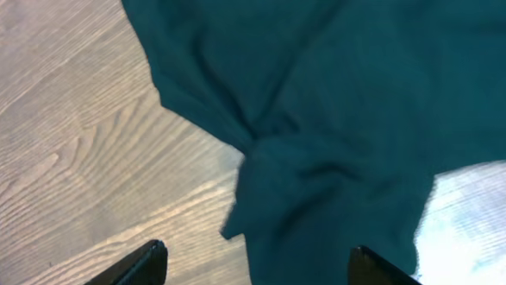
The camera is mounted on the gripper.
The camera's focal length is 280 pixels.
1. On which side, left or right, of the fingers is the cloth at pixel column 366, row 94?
right
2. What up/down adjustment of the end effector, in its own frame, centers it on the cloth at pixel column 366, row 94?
13 millimetres up
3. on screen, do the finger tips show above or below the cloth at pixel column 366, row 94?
below
